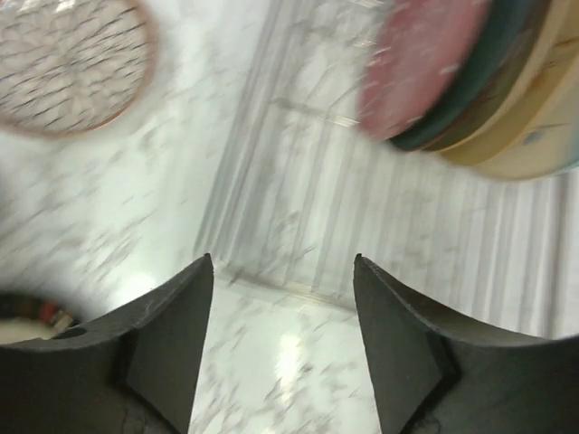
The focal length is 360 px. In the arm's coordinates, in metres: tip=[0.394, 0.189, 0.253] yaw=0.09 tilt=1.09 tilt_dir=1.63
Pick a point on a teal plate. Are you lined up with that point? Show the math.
Teal plate: at (507, 17)
Where the gripper would land if lowered vertically: (271, 285)
Gap right in the image ≈ 0.161 m
Gap up in the image ≈ 0.177 m
Image right, in the arm's axes = (cos(yaw), sin(yaw)) = (cos(0.09), sin(0.09)) = (0.996, 0.090)
Image up, in the arm's axes = (-sin(yaw), cos(yaw)) = (-0.090, 0.996)
Move = gap right · image right + gap up · image up = 0.161 · (0.996, 0.090) + 0.177 · (-0.090, 0.996) = (0.144, 0.191) m
Target = tip + move = (0.394, 0.189) + (0.144, 0.191) = (0.538, 0.380) m
Length of the move = √(0.144² + 0.191²) = 0.239 m
Lined up (within 0.02 m)? 0.239 ≥ 0.02, so no
